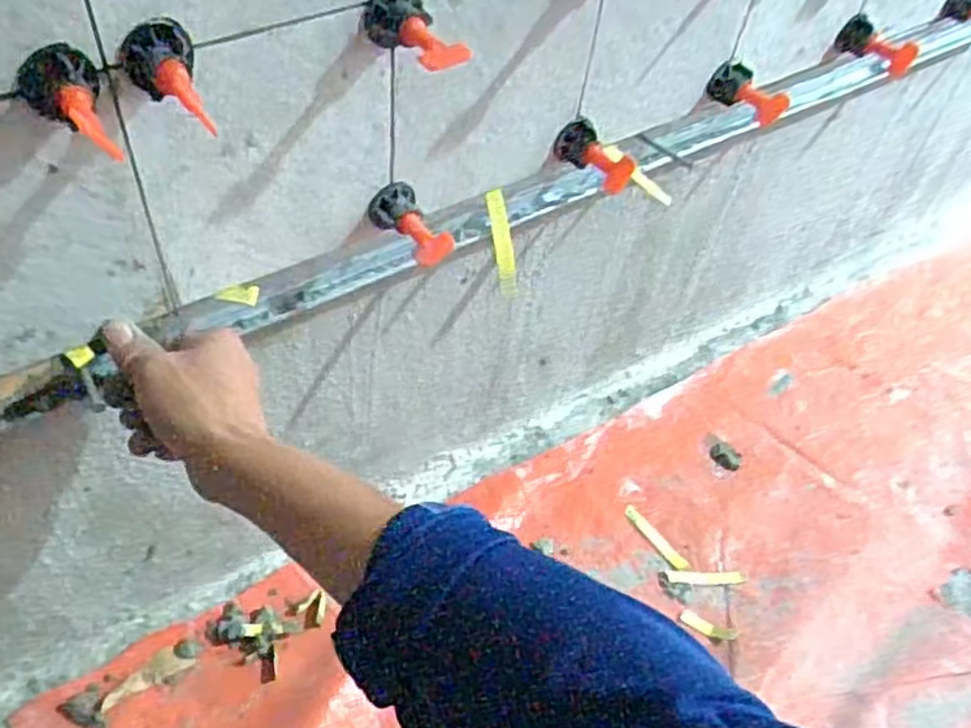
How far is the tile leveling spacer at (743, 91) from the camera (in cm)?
59.9
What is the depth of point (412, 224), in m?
0.48
